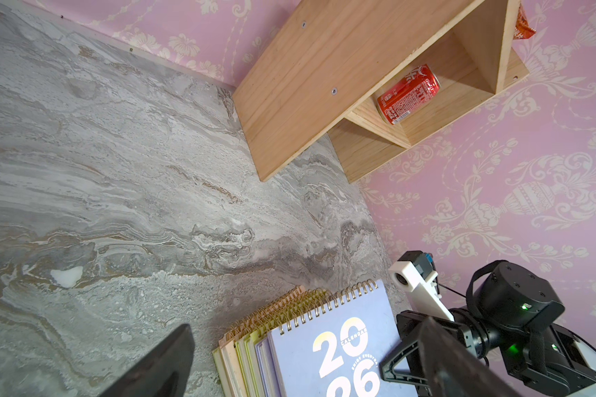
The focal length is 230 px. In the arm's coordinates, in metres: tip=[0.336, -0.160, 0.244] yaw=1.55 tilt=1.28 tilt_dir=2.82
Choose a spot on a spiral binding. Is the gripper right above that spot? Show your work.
Spiral binding: at (364, 286)
Where the gripper would land: (137, 371)
Error right in the image: about 0.174 m
Error up in the image: about 0.084 m
Image right, in the arm's axes = (cos(yaw), sin(yaw)) = (cos(1.55), sin(1.55)) = (0.021, 1.000)
Image up, in the arm's axes = (-sin(yaw), cos(yaw)) = (-1.000, 0.021)
Move = error right * image right + error up * image up = 0.174 * (0.021, 1.000) + 0.084 * (-1.000, 0.021) = (-0.080, 0.176) m
Goal = tip + move = (0.336, -0.160) + (-0.080, 0.176) = (0.256, 0.016) m
Length of the move = sqrt((-0.080)^2 + 0.176^2) = 0.193 m
Lined up (within 0.02 m)? 0.193 >= 0.02, so no
